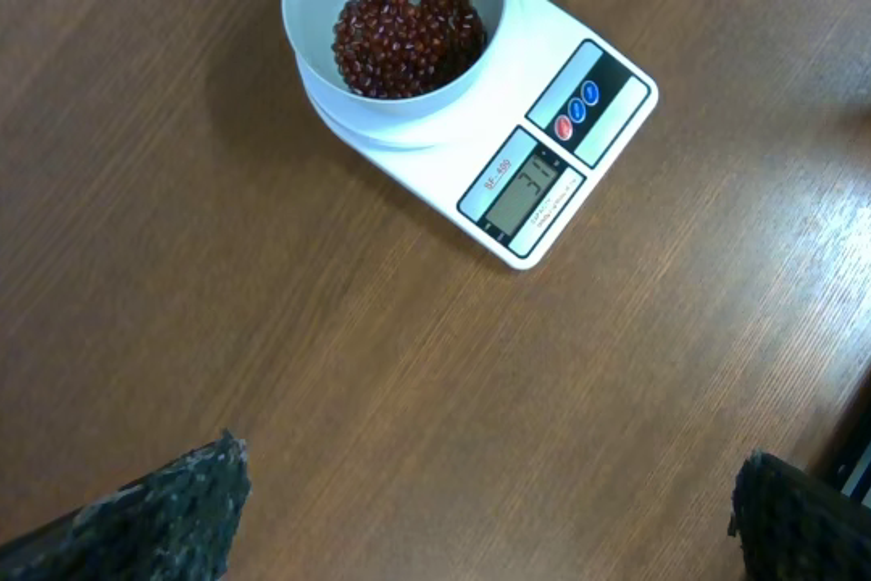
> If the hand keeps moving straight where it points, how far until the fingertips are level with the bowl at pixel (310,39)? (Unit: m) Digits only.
0.258
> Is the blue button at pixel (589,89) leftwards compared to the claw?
no
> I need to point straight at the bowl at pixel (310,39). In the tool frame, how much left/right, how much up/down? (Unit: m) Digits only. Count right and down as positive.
(-0.107, -0.071)
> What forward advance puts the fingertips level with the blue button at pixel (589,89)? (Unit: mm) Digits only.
290
